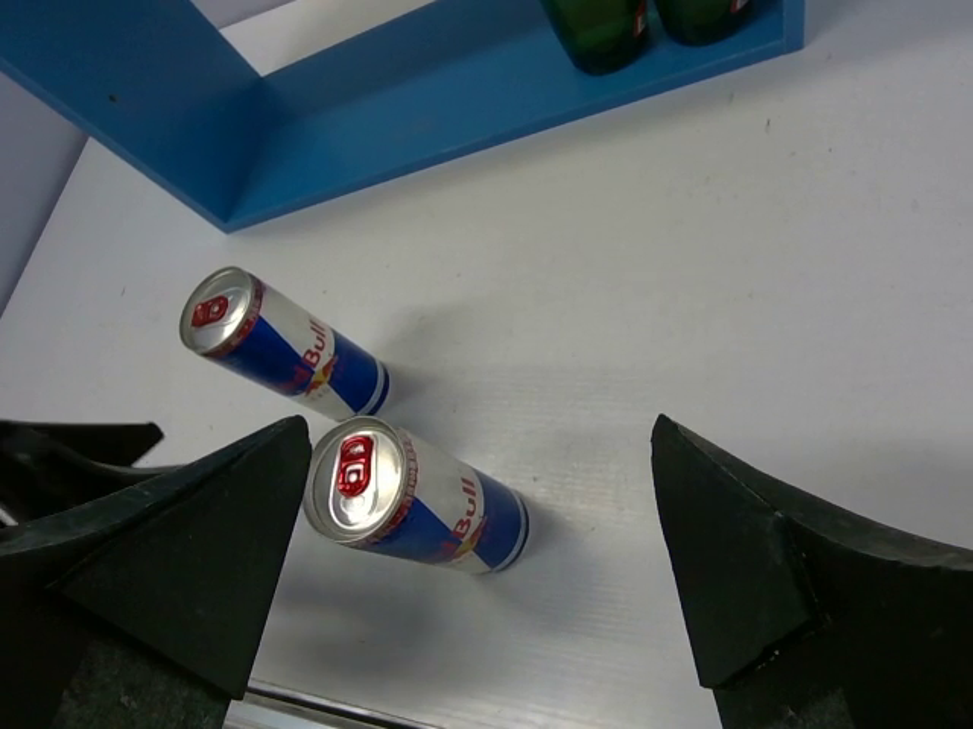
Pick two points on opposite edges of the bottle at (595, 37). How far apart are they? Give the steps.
Real span ~ 6.3 cm
Edge pixels: (558, 37), (646, 37)
Span in the image = 646 - 558 = 88 px
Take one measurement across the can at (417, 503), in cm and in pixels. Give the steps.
Real span ~ 4.8 cm
Edge pixels: (404, 558), (432, 446)
Span in the image = sqrt((432 - 404)**2 + (558 - 446)**2) = 115 px
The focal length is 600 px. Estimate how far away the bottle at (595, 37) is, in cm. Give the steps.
Distance = focal length * real span / span in the image = 600 * 6.3 / 88 = 43.0 cm
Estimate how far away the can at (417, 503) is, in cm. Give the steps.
Distance = focal length * real span / span in the image = 600 * 4.8 / 115 = 25.0 cm
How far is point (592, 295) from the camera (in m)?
0.382
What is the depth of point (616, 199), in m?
0.403
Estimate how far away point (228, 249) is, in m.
0.565
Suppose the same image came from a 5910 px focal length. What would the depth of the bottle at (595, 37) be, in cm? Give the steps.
Distance = focal length * real span / span in the image = 5910 * 6.3 / 88 = 423.1 cm
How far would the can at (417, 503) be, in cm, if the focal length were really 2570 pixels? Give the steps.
Distance = focal length * real span / span in the image = 2570 * 4.8 / 115 = 107.3 cm
